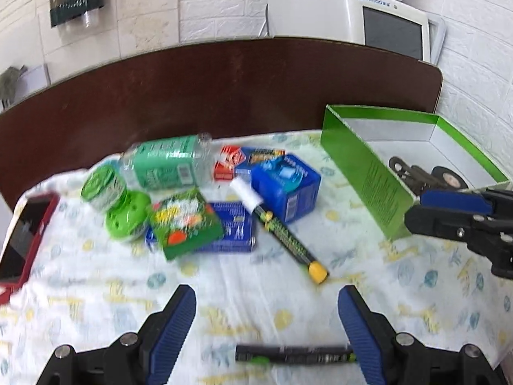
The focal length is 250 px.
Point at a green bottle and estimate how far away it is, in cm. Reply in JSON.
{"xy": [179, 161], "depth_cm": 26.8}
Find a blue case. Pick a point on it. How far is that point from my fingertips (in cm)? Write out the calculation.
Where the fingertips would meet: at (270, 289), depth ≈ 13.1 cm
Blue case: at (286, 183), depth ≈ 23.8 cm
Ahead = object depth - fingertip depth = 23.8 - 13.1 = 10.7 cm
Right of the fingertips ≈ 1.5 cm
Down from the fingertips ≈ -7.5 cm
Total distance = √(ahead² + right² + down²) = √(10.7² + 1.5² + (-7.5)²) = 13.2 cm
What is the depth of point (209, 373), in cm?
16.7
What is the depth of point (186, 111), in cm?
29.8
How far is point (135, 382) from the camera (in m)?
0.053
